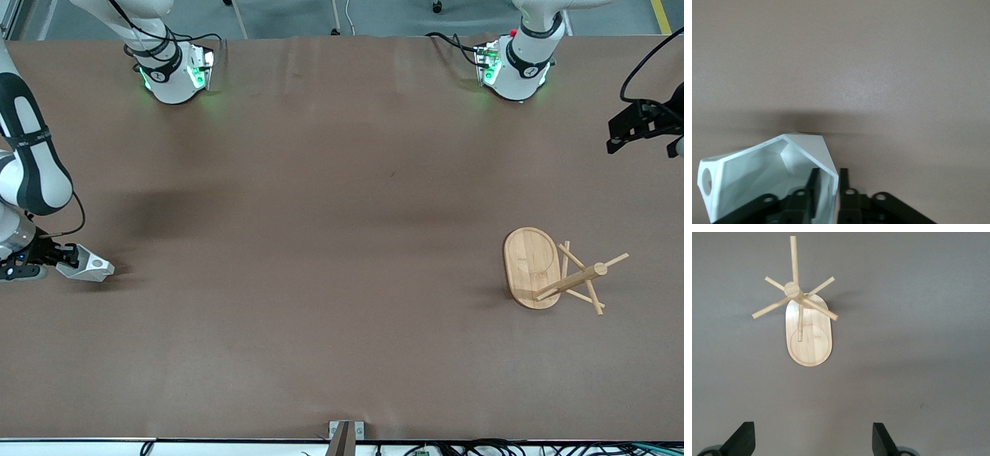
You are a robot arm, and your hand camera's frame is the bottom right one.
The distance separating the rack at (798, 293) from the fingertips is 22.7cm.
